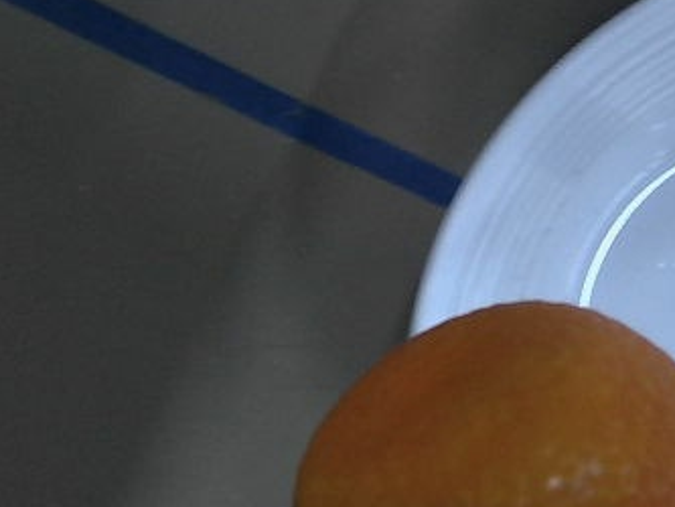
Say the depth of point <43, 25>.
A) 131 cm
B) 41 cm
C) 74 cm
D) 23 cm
D
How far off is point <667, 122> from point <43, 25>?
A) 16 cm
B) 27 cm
A
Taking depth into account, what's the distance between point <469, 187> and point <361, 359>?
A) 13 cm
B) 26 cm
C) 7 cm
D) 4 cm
C
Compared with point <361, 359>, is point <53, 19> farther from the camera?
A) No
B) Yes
A
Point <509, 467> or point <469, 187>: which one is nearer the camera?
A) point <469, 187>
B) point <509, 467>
B
